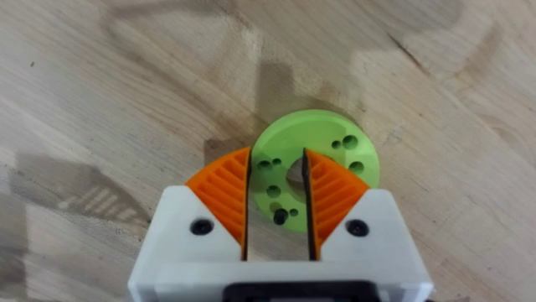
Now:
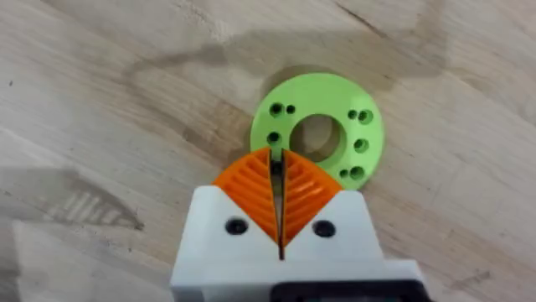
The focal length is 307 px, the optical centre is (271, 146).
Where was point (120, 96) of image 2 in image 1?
[148, 95]
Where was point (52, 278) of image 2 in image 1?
[59, 255]
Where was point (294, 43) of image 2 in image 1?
[337, 67]
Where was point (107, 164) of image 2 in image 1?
[127, 158]
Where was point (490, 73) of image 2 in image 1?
[520, 125]
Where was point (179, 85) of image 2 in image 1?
[212, 93]
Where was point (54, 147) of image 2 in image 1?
[72, 134]
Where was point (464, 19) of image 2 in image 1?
[510, 70]
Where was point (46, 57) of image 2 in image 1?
[73, 42]
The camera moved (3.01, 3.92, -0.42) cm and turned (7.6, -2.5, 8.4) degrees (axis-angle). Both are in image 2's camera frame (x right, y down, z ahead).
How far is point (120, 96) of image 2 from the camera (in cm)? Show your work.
Match in image 1: (148, 95)
Lens distortion: small
With the camera's turn undone = (148, 95) rotated by (-7.6, 2.5, -8.4) degrees = (161, 154)
Disparity in y = 154 - 96 = 58 px
Pixels from centre = 154 - 146 = 8 px
Depth = (focal length * move down - pixels from centre * move ahead) / disparity = (307 * 3.92 - 8 * (-0.42)) / 58 = (1203.44 - (-3.36)) / 58 = 1206.8 / 58 = 20.8 cm
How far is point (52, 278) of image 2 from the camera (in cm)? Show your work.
Match in image 1: (59, 255)
Lens distortion: small
With the camera's turn undone = (59, 255) rotated by (-7.6, 2.5, -8.4) degrees = (87, 330)
Disparity in y = 330 - 278 = 52 px
Pixels from centre = 330 - 146 = 184 px
Depth = (focal length * move down - pixels from centre * move ahead) / disparity = (307 * 3.92 - 184 * (-0.42)) / 52 = (1203.44 - (-77.28)) / 52 = 1280.72 / 52 = 24.6 cm
